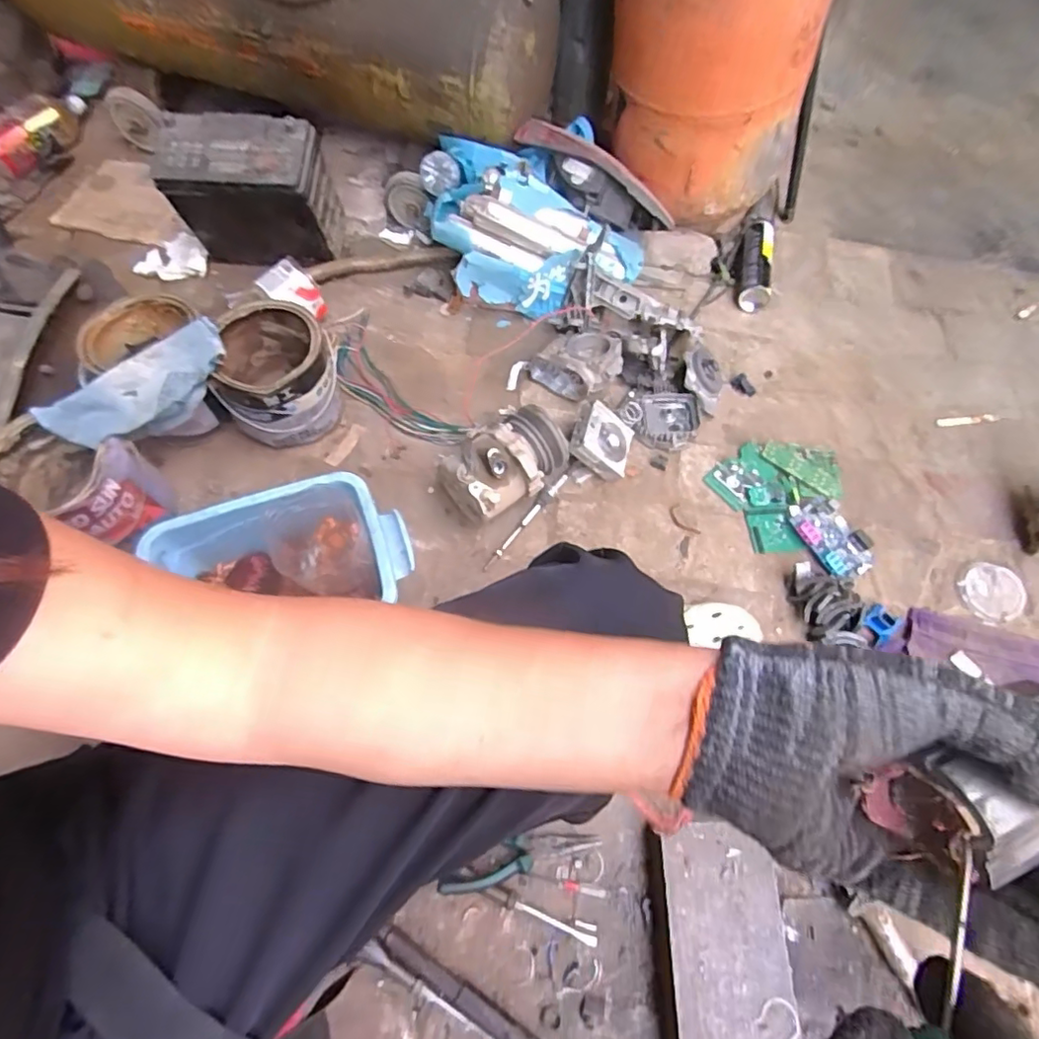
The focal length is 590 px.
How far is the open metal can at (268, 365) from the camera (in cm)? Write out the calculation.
Opposite edges: (275, 300), (275, 448)
Physical size ~ 21.6 cm
Size in the image = 448 - 300 = 148 px
Depth = focal length * physical size / size in the image = 590 * 21.6 / 148 = 86.1 cm
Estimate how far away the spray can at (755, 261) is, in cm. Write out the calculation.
Opposite edges: (757, 220), (751, 314)
Physical size ~ 16.9 cm
Size in the image = sqrt((757 - 751)**2 + (314 - 220)**2) = 94 px
Depth = focal length * physical size / size in the image = 590 * 16.9 / 94 = 106.1 cm
